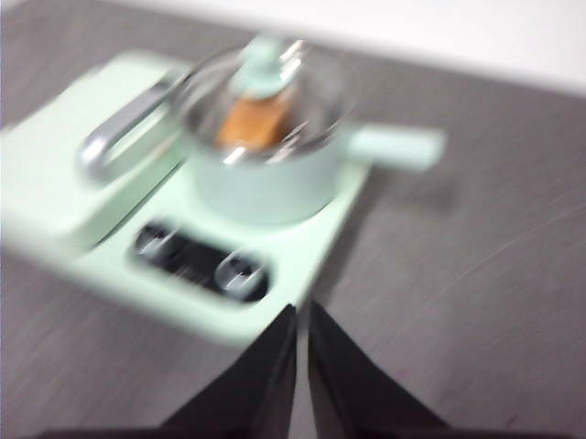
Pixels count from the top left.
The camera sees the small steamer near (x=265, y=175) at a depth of 33.7 centimetres.
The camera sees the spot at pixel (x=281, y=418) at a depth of 9.3 centimetres.
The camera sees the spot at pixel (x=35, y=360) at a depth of 35.5 centimetres.
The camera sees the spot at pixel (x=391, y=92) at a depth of 64.6 centimetres.
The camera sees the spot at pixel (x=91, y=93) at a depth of 48.0 centimetres.
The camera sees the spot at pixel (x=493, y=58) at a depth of 66.1 centimetres.
